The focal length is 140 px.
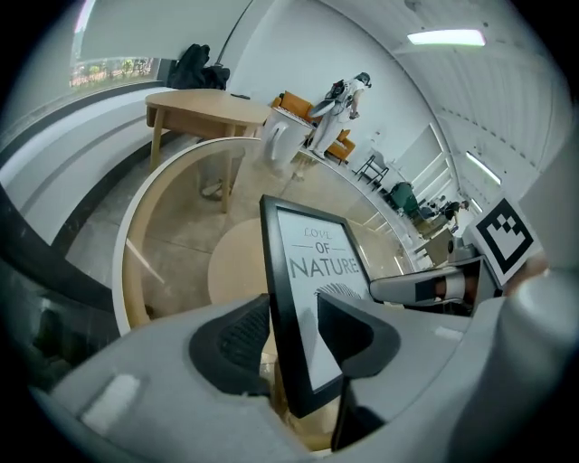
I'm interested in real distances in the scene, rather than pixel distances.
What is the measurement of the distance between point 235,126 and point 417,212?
586.4cm

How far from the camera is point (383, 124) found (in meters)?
2.390

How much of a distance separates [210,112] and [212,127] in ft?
0.287

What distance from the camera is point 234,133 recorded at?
42.2cm

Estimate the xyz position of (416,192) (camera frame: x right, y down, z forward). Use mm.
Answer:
(4758, -1355, 4008)

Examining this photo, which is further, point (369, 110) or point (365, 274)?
point (369, 110)

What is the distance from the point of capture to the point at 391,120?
2303mm

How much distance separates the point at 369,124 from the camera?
2424 mm

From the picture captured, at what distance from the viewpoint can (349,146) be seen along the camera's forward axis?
242.7cm

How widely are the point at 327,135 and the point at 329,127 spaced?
0.428 ft

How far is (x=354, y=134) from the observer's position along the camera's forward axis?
2.617 meters

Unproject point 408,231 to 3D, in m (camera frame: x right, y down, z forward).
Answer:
(3.035, 0.106, 2.893)

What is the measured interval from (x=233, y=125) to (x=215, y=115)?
0.074m

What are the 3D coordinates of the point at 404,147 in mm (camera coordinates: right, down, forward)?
(3170, -2232, 2818)

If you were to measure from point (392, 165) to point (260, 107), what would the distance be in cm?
393.2

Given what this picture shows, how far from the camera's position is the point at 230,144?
9.99 inches

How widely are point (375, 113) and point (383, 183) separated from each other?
1859 millimetres

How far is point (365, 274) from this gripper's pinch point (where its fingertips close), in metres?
0.100

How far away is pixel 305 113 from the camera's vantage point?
2.214 metres

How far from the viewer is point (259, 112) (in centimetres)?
55.4

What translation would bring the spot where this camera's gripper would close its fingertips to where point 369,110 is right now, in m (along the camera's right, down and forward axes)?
(1.715, -2.625, 2.083)
